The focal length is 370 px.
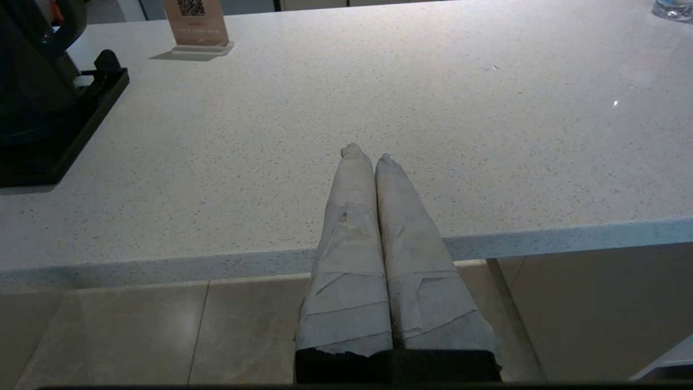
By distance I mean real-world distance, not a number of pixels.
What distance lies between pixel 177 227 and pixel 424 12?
595mm

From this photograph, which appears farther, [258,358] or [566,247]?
[258,358]

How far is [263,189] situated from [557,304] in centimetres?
83.2

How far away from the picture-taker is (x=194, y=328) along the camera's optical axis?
1241mm

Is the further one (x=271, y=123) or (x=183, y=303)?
(x=183, y=303)

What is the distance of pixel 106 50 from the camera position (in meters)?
0.517

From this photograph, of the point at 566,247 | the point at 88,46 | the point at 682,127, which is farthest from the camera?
the point at 88,46

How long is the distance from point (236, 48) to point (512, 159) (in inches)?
18.52

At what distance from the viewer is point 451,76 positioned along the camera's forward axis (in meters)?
0.520

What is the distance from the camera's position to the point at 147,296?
4.305 ft

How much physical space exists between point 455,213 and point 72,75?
494 millimetres

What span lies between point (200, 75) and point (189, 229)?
305 mm

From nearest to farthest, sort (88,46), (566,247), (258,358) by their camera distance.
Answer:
(566,247), (88,46), (258,358)

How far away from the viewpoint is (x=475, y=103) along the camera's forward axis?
0.471 metres

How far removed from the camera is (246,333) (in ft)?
4.057

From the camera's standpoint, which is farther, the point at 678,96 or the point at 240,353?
the point at 240,353

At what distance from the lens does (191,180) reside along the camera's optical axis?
38.8 centimetres

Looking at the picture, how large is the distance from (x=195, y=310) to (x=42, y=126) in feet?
3.253

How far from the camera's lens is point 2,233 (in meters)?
0.341

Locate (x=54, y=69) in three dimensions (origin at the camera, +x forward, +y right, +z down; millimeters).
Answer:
(430, -349, -150)

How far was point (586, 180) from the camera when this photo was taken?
1.218 ft

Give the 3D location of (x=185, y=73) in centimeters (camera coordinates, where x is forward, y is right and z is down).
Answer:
(55.7, -24.6, -18.5)

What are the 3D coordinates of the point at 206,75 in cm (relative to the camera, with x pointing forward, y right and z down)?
(55.2, -21.3, -18.1)
